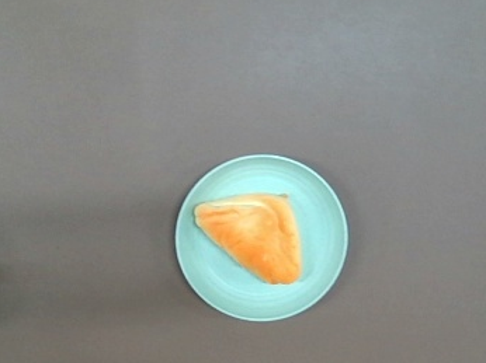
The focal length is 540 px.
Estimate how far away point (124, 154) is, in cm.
62.9
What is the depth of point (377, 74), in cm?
61.1
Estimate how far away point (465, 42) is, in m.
0.604
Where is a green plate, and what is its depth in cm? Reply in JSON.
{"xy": [225, 285], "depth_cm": 65.5}
